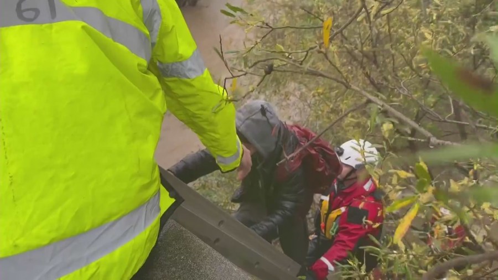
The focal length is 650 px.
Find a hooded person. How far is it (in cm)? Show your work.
Location: (267, 178)
Opposite edges: (237, 110), (304, 261)
Span in pixels = √((304 - 237)² + (261 - 110)²) = 165 px
True span ≈ 101.1 cm
Distance from the camera = focal length × true span / span in pixels = 650 × 101.1 / 165 = 398.3 cm
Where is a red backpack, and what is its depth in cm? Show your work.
Location: (312, 161)
Opposite edges: (286, 125), (330, 187)
Span in pixels = √((330 - 286)² + (187 - 125)²) = 76 px
True span ≈ 44.3 cm
Distance from the camera = focal length × true span / span in pixels = 650 × 44.3 / 76 = 378.9 cm
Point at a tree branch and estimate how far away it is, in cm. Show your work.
Location: (322, 131)
Opposite edges: (276, 165), (367, 100)
Span in pixels = √((367 - 276)² + (165 - 100)²) = 112 px
True span ≈ 41.4 cm
Distance from the camera = focal length × true span / span in pixels = 650 × 41.4 / 112 = 240.3 cm
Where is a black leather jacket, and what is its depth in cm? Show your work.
Location: (259, 182)
Opposite edges: (179, 161), (311, 195)
Span in pixels = √((311 - 179)² + (195 - 161)²) = 136 px
True span ≈ 83.7 cm
Distance from the camera = focal length × true span / span in pixels = 650 × 83.7 / 136 = 400.0 cm
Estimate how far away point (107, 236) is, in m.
2.320
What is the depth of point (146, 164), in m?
2.394
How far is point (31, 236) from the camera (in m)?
2.184
